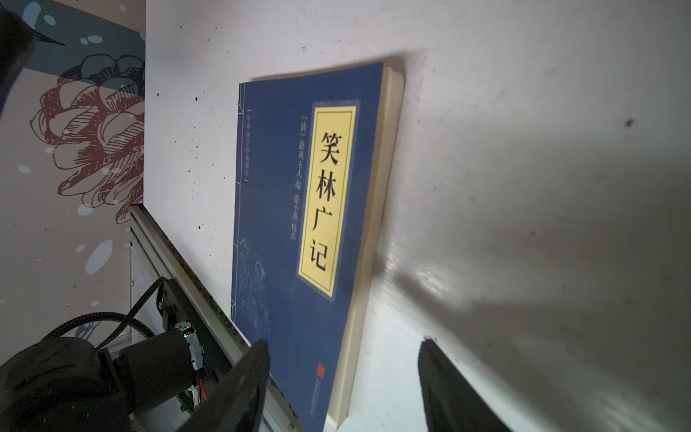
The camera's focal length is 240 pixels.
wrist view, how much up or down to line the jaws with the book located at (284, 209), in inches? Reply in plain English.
You need 0.8 inches up.
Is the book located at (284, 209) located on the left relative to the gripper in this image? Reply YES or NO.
YES
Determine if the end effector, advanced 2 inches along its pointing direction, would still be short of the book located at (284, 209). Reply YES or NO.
YES
